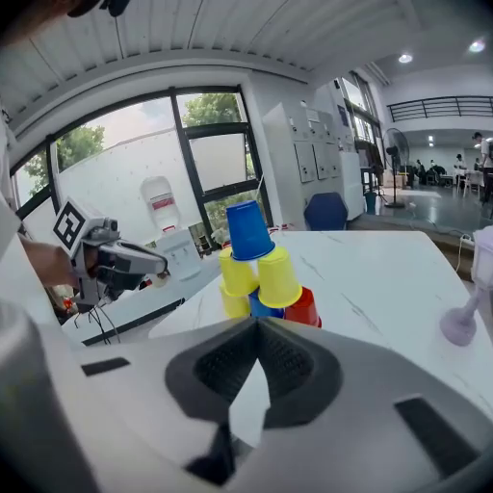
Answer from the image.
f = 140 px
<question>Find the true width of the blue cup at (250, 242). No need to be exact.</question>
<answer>About 0.05 m</answer>
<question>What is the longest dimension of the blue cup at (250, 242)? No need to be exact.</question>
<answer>About 0.08 m</answer>
